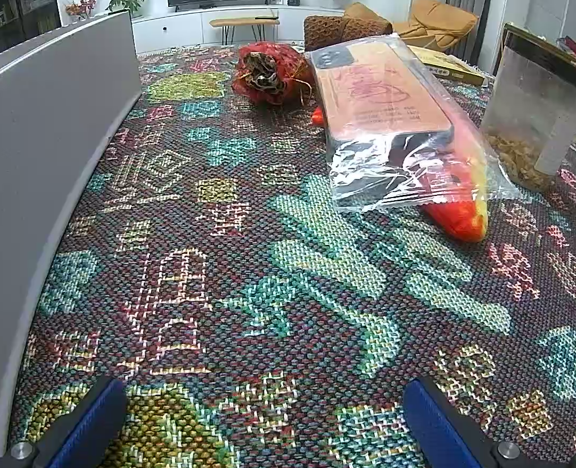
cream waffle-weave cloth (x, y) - Cream waffle-weave cloth not found
closer: the spot at (222, 236) or the spot at (139, 385) - The spot at (139, 385)
the spot at (22, 376) to the spot at (3, 176) straight line - 3.3 inches
